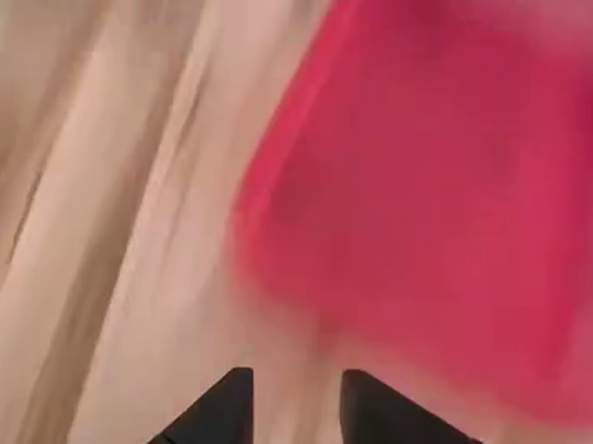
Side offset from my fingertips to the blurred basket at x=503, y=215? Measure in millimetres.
Should be 107 millimetres right.
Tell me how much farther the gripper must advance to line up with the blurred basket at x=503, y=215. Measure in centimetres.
16.0 centimetres from the fingertips.
